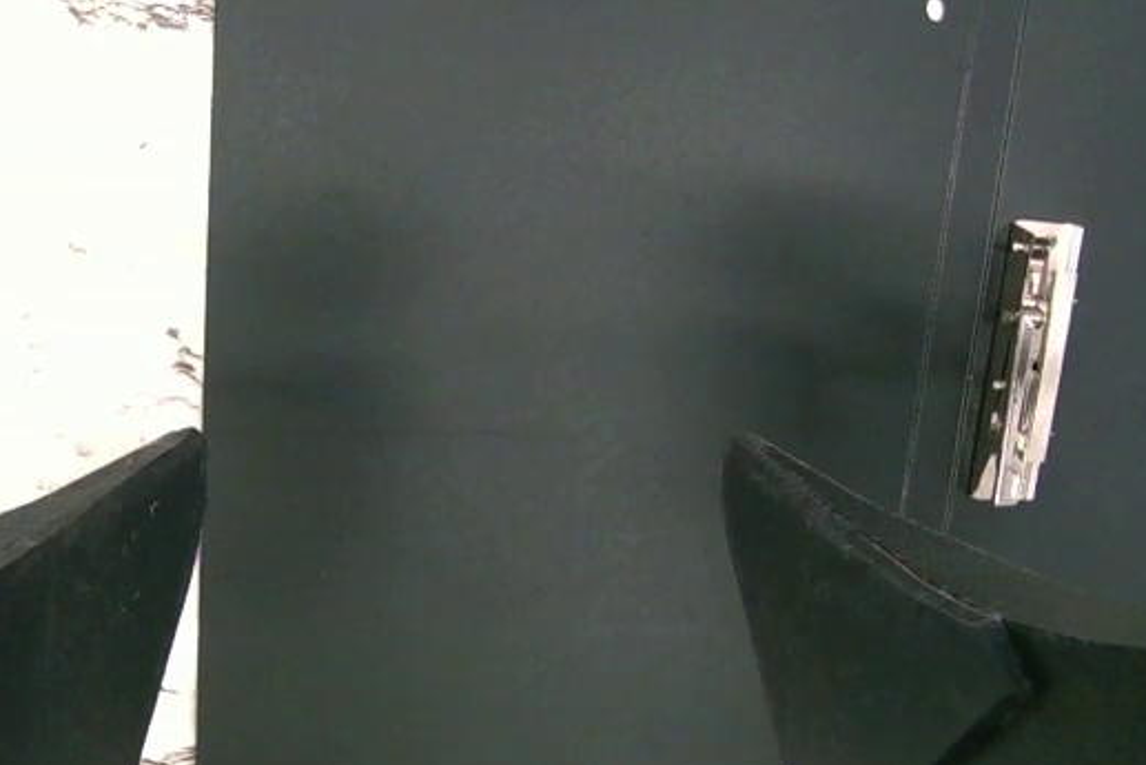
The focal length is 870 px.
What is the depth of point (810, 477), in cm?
11.9
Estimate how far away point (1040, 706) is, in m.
0.062
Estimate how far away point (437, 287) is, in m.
0.255
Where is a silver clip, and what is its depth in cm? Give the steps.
Pixel: (1042, 251)
Edge pixels: (1004, 507), (1049, 222)
Apparent size = √((1049 − 1004)² + (507 − 222)²) = 289 px
Physical size ≈ 10.2 cm
Distance from the camera = focal length × physical size / apparent size = 870 × 10.2 / 289 = 30.7 cm
